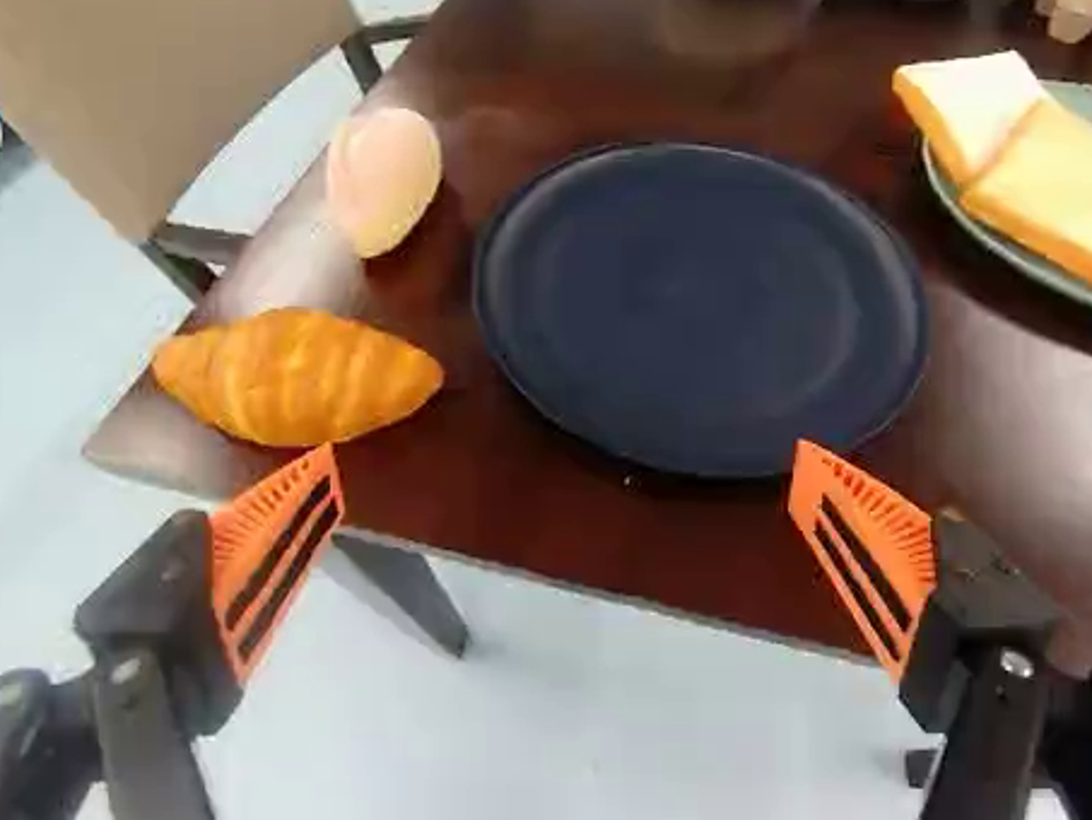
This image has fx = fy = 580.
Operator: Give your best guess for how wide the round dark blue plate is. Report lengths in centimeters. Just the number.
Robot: 24.6
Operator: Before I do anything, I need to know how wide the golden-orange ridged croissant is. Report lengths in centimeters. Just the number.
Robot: 6.5
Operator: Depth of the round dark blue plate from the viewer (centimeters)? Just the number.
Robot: 33.3
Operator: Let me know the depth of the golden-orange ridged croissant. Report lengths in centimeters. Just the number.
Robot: 26.2
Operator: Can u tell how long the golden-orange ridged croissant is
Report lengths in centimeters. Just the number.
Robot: 13.9
